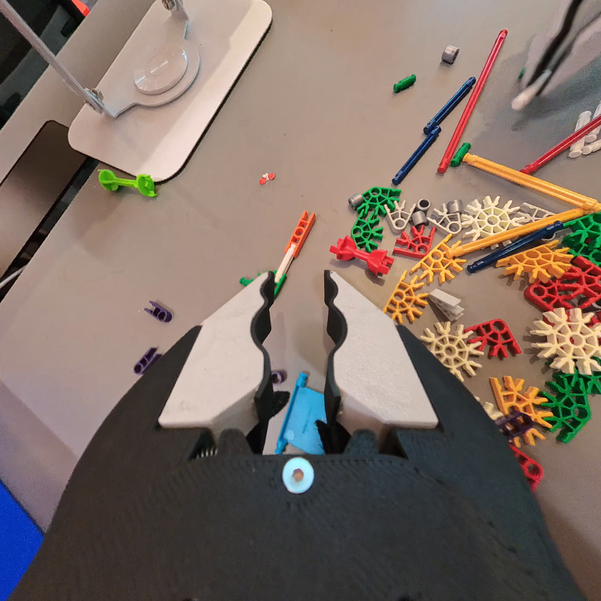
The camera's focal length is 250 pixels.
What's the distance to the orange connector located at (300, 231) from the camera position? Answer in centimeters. The camera is 20.3 cm from the orange connector located at (300, 231).
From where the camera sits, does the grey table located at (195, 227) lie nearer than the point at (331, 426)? no
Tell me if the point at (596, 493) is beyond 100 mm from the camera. yes
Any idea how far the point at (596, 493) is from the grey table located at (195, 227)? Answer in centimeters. Somewhere around 32.1 cm.
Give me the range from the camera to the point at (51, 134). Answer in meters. Roughly 0.294 m.
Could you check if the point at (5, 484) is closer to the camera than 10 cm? no
